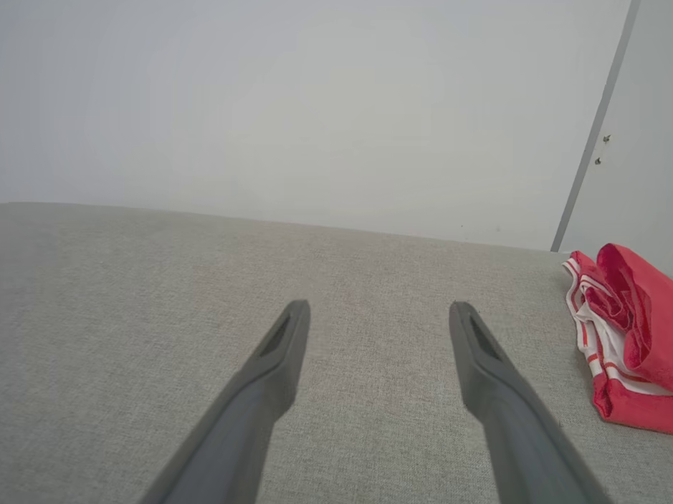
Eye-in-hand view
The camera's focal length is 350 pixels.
the surface at (578, 107) depth from viewpoint (inches) = 19.4
camera-nearest of the surface at (189, 137) and the surface at (4, 437) = surface at (4, 437)
camera-to-surface at (352, 184) distance (inches) = 24.5
viewer distance to the surface at (389, 218) (inches) = 25.1
the surface at (162, 280) camera distance (inches) = 13.4
viewer distance to the surface at (26, 394) (inches) = 9.5
